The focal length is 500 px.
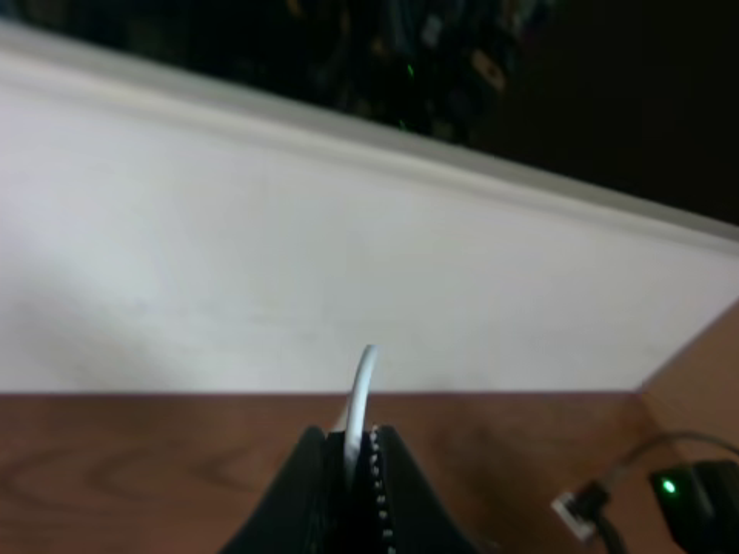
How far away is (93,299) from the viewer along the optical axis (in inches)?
18.93

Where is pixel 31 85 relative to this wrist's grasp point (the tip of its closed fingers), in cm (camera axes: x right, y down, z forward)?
(-23.7, -17.1, 25.0)

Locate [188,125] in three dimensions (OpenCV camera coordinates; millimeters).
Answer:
(-148, -124, 401)

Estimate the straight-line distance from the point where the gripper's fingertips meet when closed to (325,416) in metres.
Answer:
0.61

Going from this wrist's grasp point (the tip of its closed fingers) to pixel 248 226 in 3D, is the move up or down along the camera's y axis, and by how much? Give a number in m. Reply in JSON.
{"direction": "up", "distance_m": 0.082}

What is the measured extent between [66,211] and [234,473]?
34.0cm

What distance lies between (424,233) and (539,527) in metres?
0.46

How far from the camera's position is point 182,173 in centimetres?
42.3

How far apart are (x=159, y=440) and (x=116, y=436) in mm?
46

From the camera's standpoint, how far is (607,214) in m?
0.65

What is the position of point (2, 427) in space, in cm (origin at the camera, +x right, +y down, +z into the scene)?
(-38.1, 15.6, 49.9)

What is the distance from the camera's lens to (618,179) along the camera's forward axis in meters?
1.02

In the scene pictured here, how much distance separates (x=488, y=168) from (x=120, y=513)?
534mm

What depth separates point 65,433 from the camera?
52.2 centimetres

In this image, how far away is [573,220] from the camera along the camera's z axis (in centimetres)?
63.4

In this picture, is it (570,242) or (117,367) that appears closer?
(117,367)

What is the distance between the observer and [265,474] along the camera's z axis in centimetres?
58.6

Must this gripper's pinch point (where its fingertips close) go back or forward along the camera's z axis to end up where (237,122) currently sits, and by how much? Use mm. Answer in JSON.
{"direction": "forward", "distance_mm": 321}

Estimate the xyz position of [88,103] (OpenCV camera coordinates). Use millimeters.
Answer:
(-211, -130, 365)

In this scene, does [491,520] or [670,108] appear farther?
[670,108]

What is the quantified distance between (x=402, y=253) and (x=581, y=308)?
0.36 m

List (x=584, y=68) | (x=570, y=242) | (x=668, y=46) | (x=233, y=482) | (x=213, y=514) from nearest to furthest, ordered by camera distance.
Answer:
1. (x=213, y=514)
2. (x=233, y=482)
3. (x=570, y=242)
4. (x=668, y=46)
5. (x=584, y=68)

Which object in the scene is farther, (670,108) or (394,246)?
(670,108)

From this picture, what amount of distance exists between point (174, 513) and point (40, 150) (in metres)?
0.38

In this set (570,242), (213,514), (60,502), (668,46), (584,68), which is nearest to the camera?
(60,502)

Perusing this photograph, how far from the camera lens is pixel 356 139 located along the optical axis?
47.8 centimetres

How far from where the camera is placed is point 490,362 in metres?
0.80
